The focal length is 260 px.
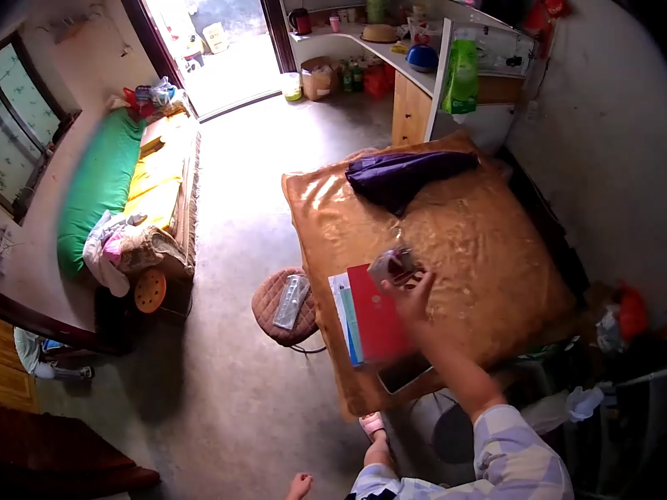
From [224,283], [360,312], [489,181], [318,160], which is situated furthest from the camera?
[318,160]

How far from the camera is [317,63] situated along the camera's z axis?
2.269 metres

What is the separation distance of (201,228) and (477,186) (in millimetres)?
1869

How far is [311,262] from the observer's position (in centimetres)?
76.1

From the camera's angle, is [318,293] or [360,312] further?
[318,293]

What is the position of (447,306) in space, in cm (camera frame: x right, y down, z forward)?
(32.5, 16.0, 66.6)

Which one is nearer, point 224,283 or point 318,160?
point 224,283

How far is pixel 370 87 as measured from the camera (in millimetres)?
2904

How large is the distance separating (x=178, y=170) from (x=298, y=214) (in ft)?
5.042

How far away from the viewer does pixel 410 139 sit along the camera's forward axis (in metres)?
1.531

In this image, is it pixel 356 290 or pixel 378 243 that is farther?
pixel 378 243

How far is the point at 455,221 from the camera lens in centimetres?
79.2

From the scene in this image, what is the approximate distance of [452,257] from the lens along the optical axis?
728mm

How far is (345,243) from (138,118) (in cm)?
280.3

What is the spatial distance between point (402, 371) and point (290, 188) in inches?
28.34

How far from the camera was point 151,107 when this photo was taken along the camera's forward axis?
192.2 centimetres

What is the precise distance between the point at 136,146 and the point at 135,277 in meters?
1.514

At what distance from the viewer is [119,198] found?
1.545 m

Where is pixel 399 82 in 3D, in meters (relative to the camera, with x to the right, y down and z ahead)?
(0.439, -1.082, 1.362)

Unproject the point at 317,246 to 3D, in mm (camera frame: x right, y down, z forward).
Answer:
(-48, -9, 781)

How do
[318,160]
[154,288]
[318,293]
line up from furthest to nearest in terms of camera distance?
[318,160] → [154,288] → [318,293]

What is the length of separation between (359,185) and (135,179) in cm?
209.9

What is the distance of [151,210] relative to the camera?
1.469 meters
